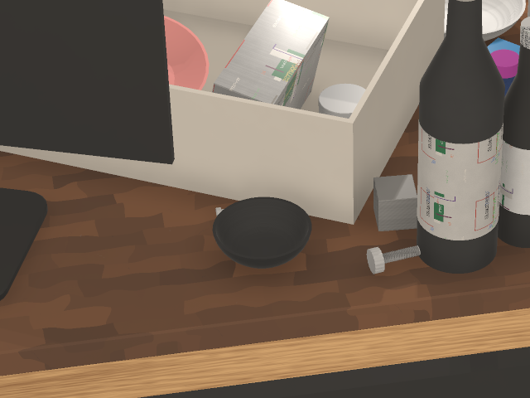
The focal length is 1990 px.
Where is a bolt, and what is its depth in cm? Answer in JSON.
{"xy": [382, 259], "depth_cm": 185.0}
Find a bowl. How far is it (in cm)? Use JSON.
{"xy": [262, 231], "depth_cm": 191.2}
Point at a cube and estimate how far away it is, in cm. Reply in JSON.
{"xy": [395, 202], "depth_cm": 189.3}
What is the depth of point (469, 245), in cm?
184.1
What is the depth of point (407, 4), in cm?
211.0
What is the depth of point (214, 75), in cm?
212.6
